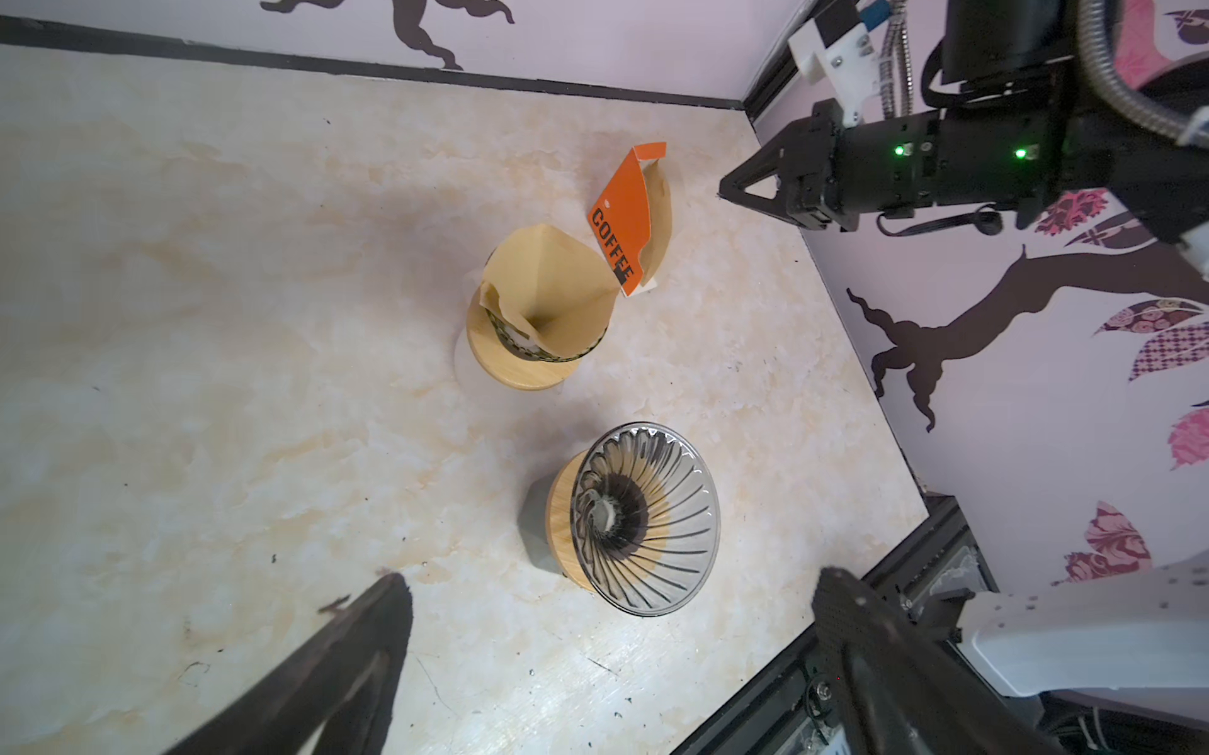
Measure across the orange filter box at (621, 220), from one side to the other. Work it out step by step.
Actual size ≈ 10.2 cm
Edges: (590, 223), (671, 217)
Size in the image = √((671 − 590)² + (223 − 217)²) = 81 px
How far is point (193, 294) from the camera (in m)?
0.337
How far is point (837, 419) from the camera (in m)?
0.617
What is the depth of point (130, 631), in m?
0.270
